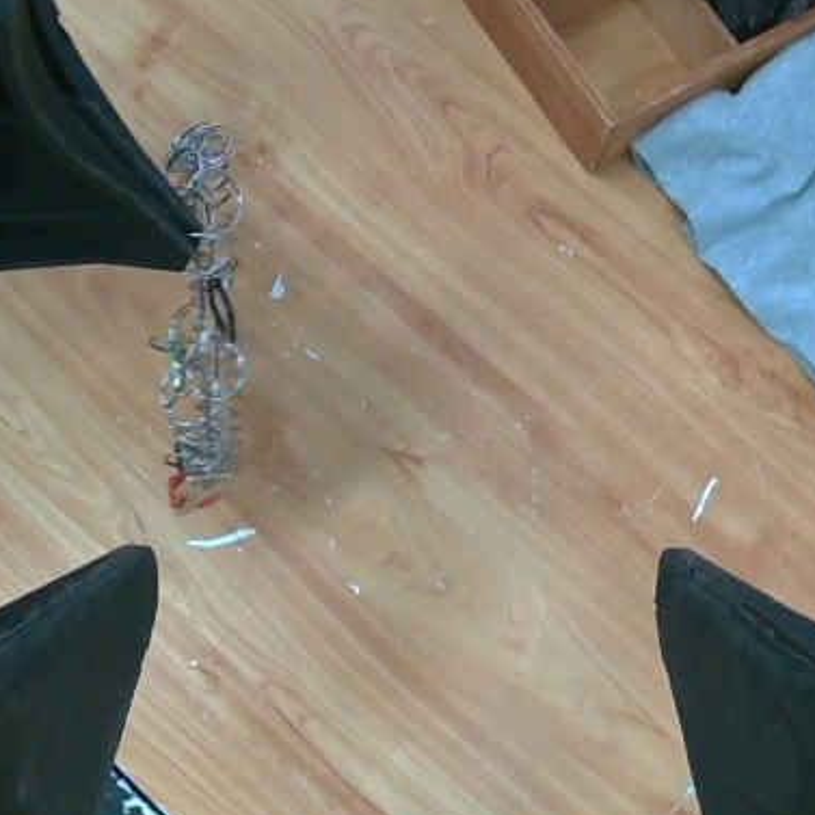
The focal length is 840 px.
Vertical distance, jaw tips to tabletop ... 27.7 cm
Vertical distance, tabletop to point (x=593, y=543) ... 0.0 cm
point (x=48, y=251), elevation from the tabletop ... 18.4 cm
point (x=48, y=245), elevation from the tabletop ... 18.5 cm
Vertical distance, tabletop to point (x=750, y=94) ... 3.8 cm
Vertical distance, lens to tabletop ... 42.7 cm
